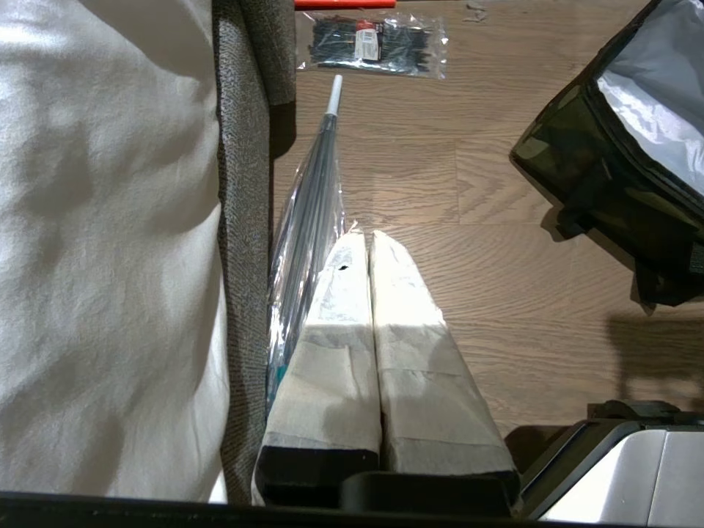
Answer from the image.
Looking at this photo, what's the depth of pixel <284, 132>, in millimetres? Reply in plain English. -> The depth at pixel <284, 132> is 627 mm.
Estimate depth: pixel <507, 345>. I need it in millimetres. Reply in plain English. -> From the lens, pixel <507, 345> is about 604 mm away.
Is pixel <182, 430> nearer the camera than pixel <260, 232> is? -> yes
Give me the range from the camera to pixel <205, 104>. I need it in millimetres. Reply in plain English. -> The camera's distance to pixel <205, 104> comes out to 295 mm.
